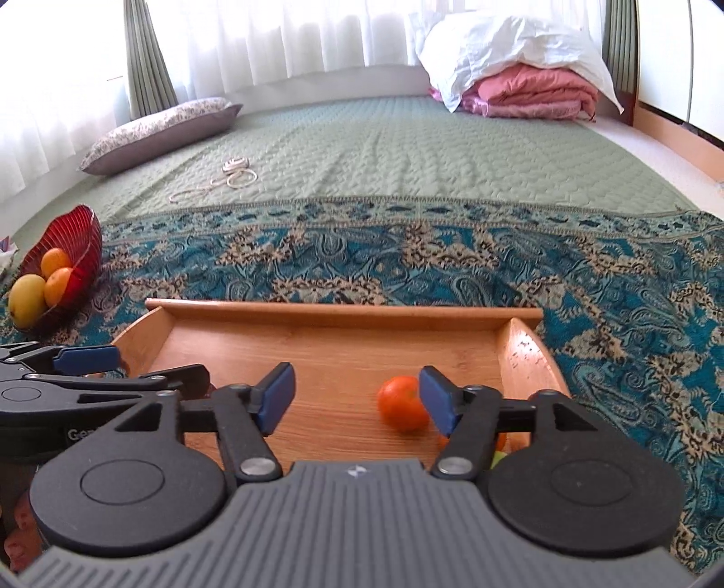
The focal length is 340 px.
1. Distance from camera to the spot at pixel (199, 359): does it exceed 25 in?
No.
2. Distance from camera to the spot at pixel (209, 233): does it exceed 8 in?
Yes.
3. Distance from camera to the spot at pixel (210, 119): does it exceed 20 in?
Yes.
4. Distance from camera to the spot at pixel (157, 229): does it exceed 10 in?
Yes.
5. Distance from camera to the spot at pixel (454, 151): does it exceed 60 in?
No.
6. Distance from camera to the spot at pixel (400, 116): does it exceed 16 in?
Yes.
